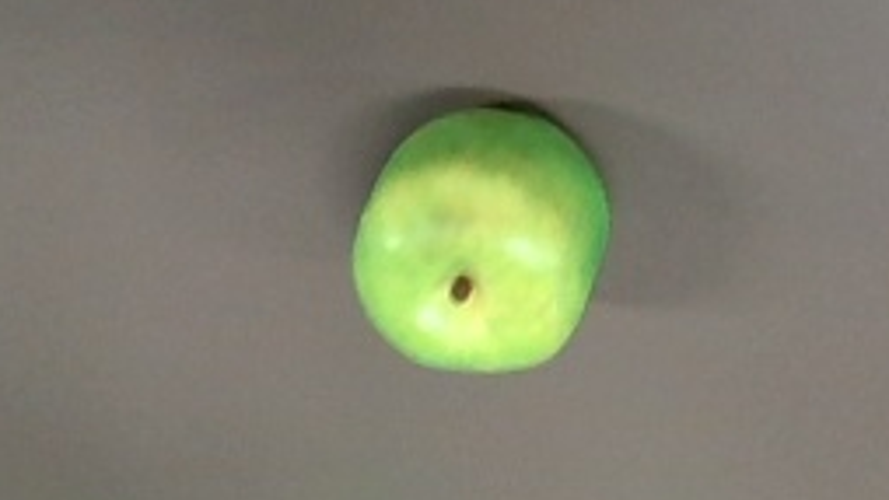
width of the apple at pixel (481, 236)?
7.7 centimeters
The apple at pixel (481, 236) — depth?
40.1 centimeters
